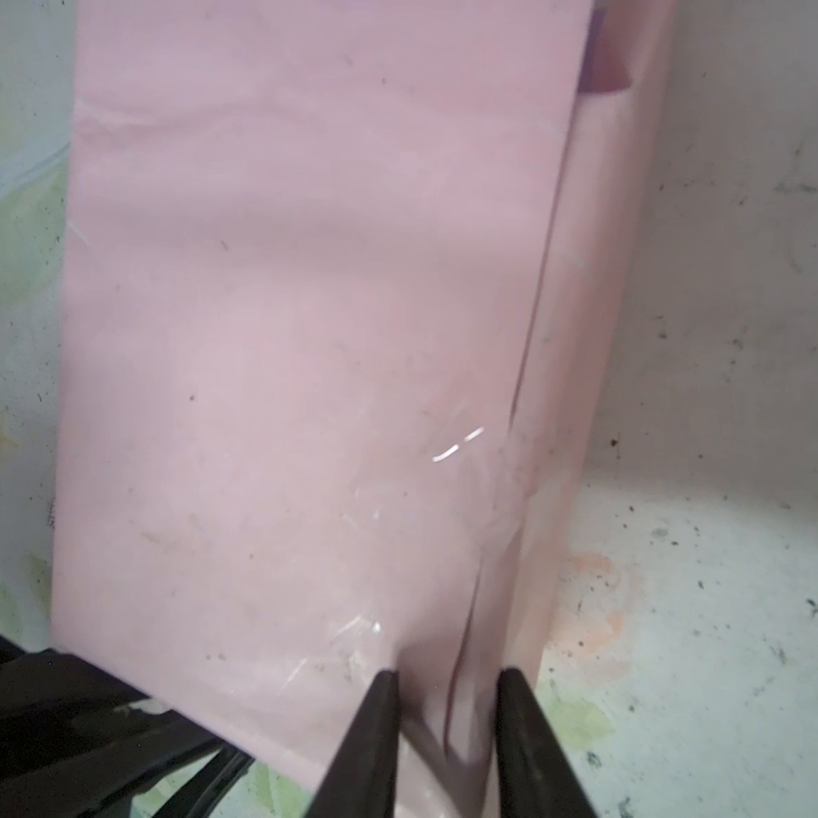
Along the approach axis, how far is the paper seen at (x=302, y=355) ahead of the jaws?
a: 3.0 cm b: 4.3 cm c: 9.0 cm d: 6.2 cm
a: 3.0 cm
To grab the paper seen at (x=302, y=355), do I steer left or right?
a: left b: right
a: left
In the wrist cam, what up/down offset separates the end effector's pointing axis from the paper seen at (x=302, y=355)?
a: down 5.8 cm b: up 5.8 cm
b: up 5.8 cm
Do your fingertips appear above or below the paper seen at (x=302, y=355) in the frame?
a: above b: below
b: below
